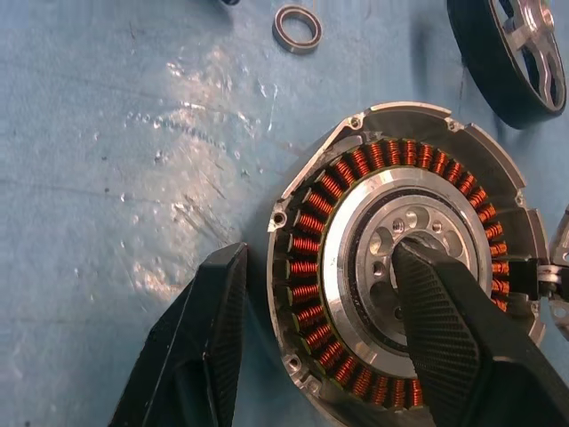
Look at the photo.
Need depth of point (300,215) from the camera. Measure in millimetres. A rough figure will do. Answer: About 100 millimeters.
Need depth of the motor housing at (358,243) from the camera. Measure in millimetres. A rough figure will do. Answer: About 102 millimeters.
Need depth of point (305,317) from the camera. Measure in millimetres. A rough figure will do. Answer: About 97 millimeters.
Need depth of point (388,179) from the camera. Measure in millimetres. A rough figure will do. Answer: About 107 millimeters.
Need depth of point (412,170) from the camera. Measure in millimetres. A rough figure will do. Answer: About 110 millimeters.
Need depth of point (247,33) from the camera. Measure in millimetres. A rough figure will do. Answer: About 131 millimeters.
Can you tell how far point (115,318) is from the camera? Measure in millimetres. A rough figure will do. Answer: About 93 millimeters.
